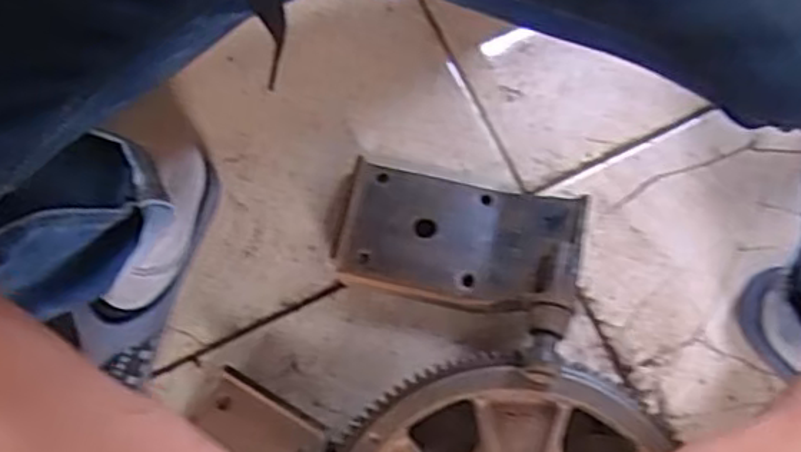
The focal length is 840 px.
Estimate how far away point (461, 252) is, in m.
0.663
